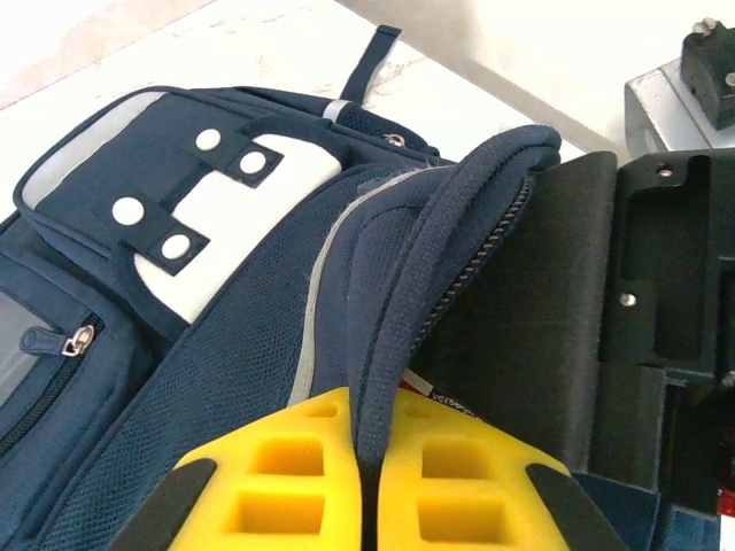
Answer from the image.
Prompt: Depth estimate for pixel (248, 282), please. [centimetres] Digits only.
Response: 19.6

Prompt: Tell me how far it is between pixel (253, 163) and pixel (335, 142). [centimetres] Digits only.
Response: 4.5

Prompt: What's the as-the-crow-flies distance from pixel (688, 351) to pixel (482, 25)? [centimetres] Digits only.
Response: 47.1

